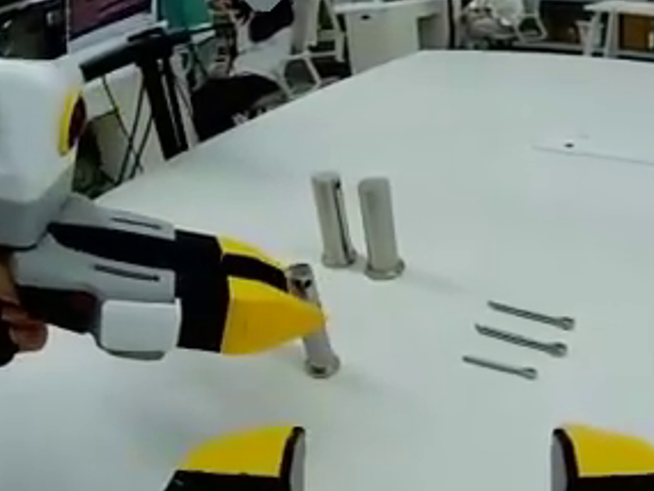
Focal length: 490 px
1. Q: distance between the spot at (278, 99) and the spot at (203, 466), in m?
2.545 metres
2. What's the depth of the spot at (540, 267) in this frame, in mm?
296 millimetres
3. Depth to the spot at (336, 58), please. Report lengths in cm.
359.8 centimetres
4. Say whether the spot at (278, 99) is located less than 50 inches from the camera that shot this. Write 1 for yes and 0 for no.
0
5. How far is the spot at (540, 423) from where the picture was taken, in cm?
19.4 centimetres
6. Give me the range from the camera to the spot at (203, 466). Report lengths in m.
0.091 metres
